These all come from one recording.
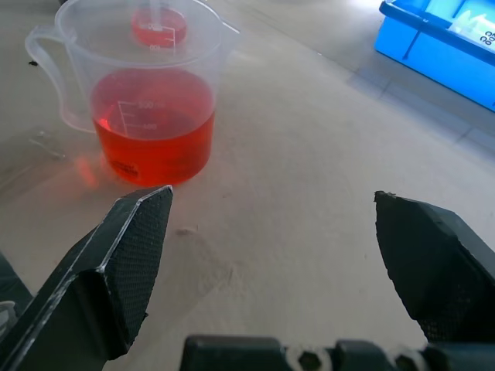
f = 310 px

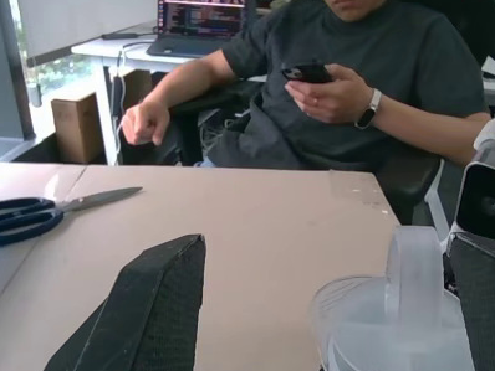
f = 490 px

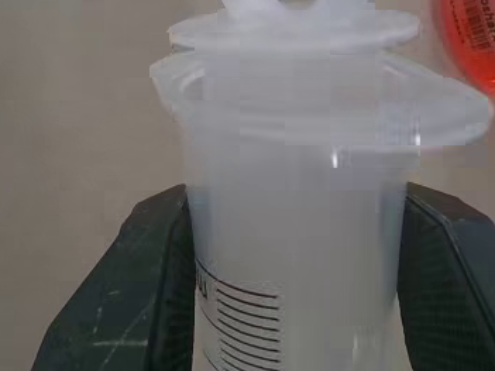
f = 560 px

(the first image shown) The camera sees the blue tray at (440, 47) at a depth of 35 centimetres.
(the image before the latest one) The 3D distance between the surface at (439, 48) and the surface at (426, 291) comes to 92 centimetres.
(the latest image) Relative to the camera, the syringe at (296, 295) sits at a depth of 8 centimetres.
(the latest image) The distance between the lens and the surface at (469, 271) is 7 centimetres.
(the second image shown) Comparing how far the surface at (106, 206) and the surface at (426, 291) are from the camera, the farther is the surface at (106, 206).
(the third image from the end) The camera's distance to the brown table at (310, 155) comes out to 26 centimetres.
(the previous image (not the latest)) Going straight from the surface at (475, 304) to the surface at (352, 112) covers 80 centimetres.
